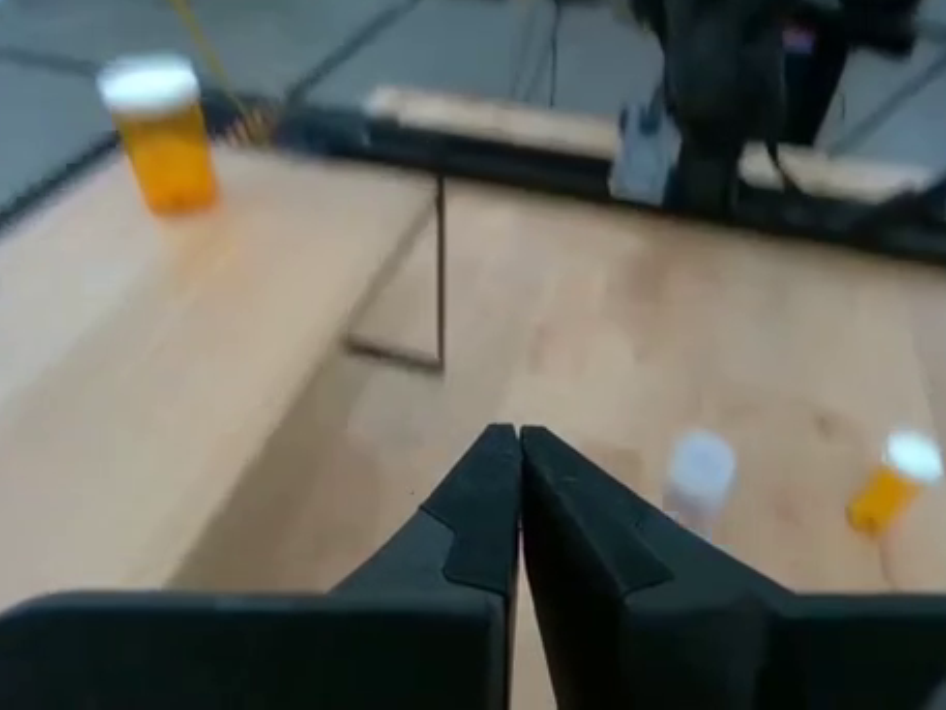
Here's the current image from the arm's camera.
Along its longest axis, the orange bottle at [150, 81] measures 7.8 centimetres.
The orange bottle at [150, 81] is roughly 3.9 centimetres across.
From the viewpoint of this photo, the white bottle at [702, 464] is 35.4 centimetres away.
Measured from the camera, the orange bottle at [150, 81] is 32.3 centimetres away.
